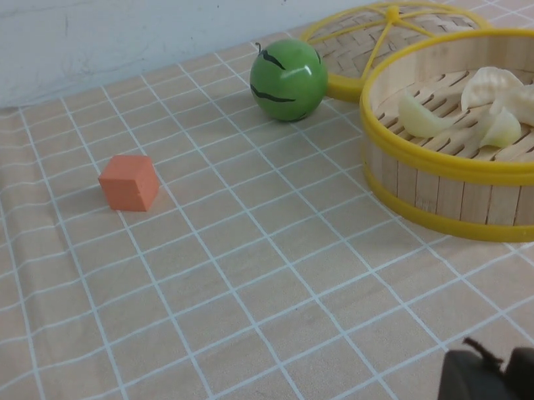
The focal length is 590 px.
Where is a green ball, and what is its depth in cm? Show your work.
Location: (290, 76)
Opposite edges: (288, 39), (288, 121)
Span in the image = 121 - 39 = 82 px
True span: about 7.7 cm
Distance = focal length * true span / span in the image = 590 * 7.7 / 82 = 55.4 cm
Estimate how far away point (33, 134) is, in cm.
66.3
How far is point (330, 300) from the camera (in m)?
0.419
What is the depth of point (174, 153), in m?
0.591
